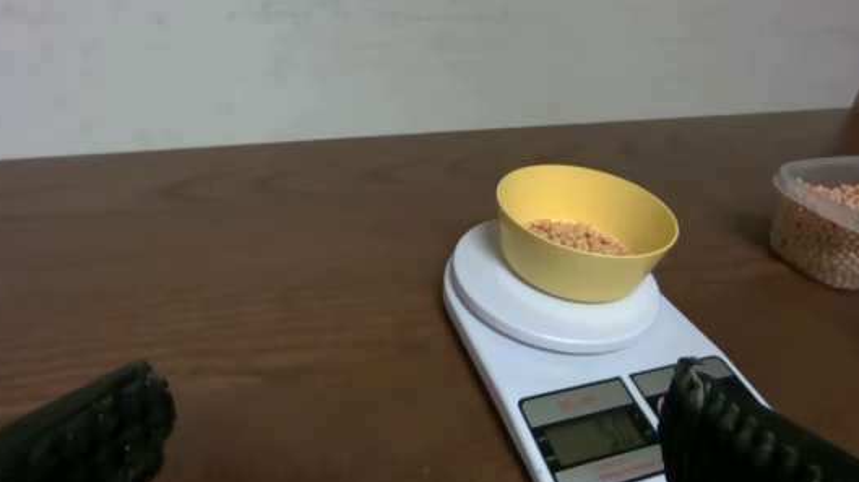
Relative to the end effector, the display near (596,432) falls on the right.
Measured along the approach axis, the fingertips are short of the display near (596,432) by 12.5 centimeters.
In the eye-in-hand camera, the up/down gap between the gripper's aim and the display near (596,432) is 15.1 centimeters down.
